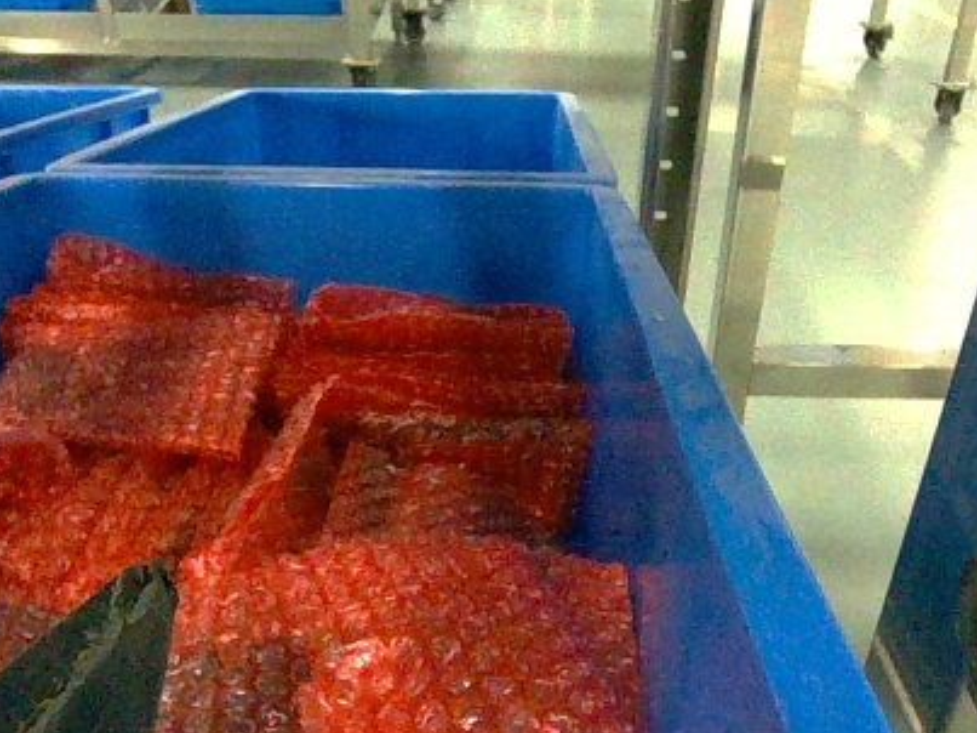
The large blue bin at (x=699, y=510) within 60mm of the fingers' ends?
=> no
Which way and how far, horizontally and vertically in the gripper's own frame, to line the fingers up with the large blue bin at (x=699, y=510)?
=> 40mm right, 61mm down
